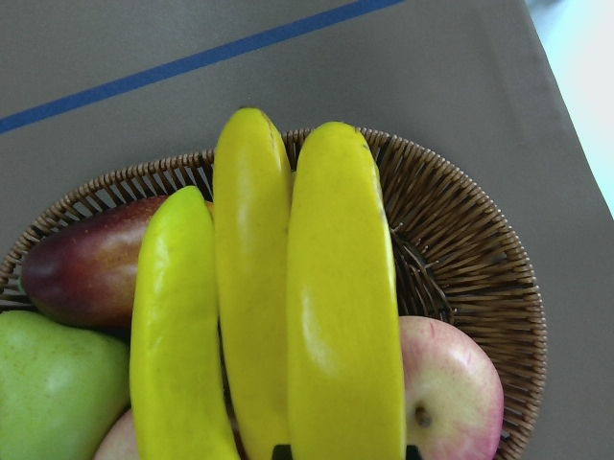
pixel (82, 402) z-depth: 8.4in
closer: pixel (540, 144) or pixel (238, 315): pixel (238, 315)
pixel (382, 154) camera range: 10.0in
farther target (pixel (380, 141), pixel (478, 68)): pixel (478, 68)
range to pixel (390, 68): 11.6in
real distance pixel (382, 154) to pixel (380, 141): 0.3in
